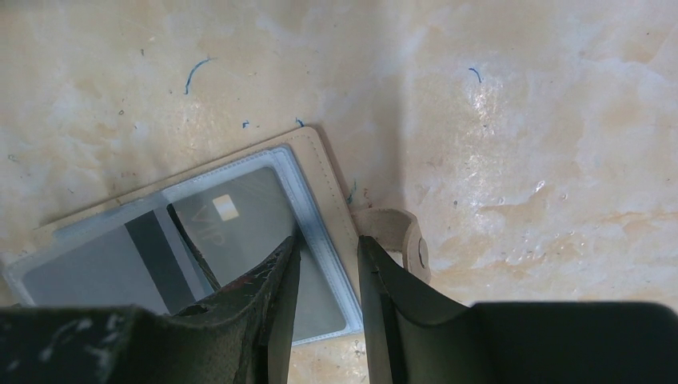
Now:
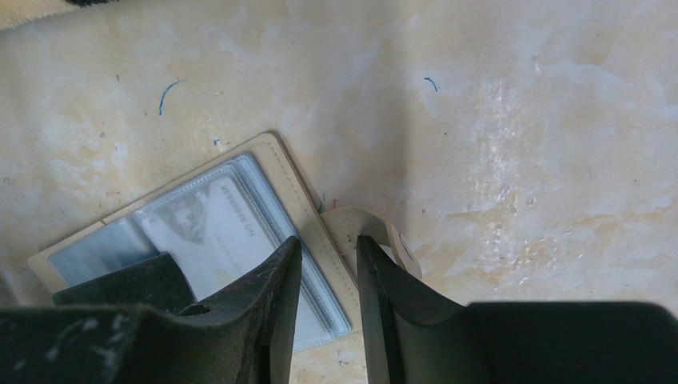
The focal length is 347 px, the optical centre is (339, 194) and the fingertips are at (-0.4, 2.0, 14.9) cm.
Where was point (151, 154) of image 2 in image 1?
[174, 134]
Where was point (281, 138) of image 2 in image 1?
[318, 127]
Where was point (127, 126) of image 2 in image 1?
[149, 103]
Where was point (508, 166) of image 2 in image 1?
[545, 160]
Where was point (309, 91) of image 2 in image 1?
[349, 76]
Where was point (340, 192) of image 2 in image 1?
[373, 181]
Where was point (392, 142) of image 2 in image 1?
[430, 132]
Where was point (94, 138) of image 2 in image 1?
[112, 115]
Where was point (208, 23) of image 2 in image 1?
[246, 0]
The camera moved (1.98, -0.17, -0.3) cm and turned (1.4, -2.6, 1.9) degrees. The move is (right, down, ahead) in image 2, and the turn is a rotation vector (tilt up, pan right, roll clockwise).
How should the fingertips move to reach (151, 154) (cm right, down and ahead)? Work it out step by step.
Match in image 1: (174, 134)
Lens distortion: small
With the camera's turn undone = (174, 134) rotated by (-1.4, 2.6, -1.9) degrees = (192, 149)
Shift in x = 192 − 151 = 41 px
Pixels from centre = 192 − 339 = -147 px
Depth = (focal length × move right − pixels from centre × move ahead) ÷ shift = (347 × 1.98 − (-147) × (-0.3)) ÷ 41 = (687.06 − 44.1) ÷ 41 = 642.96 ÷ 41 = 15.7 cm
Right of the camera = (x − centre x) × depth ÷ focal length = (151 − 339) × 15.7 ÷ 347 = -8.5 cm
Down from the camera = (y − centre y) × depth ÷ focal length = (154 − 194) × 15.7 ÷ 347 = -1.8 cm
Offset = (right, down, depth) − fingertips = (-8.5, -1.8, 15.7) − (-0.4, 2.0, 14.9) = (-8.1, -3.8, 0.8) cm
Would closing now pinch that exact spot? no
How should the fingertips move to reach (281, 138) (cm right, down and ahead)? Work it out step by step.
Match in image 1: (318, 127)
Lens distortion: small
With the camera's turn undone = (318, 127) rotated by (-1.4, 2.6, -1.9) degrees = (332, 136)
Shift in x = 332 − 281 = 51 px
Pixels from centre = 332 − 339 = -7 px
Depth = (focal length × move right − pixels from centre × move ahead) ÷ shift = (347 × 1.98 − (-7) × (-0.3)) ÷ 51 = (687.06 − 2.1) ÷ 51 = 684.96 ÷ 51 = 13.4 cm
Right of the camera = (x − centre x) × depth ÷ focal length = (281 − 339) × 13.4 ÷ 347 = -2.2 cm
Down from the camera = (y − centre y) × depth ÷ focal length = (138 − 194) × 13.4 ÷ 347 = -2.2 cm
Offset = (right, down, depth) − fingertips = (-2.2, -2.2, 13.4) − (-0.4, 2.0, 14.9) = (-1.8, -4.2, -1.5) cm
Would closing now pinch that exact spot? no
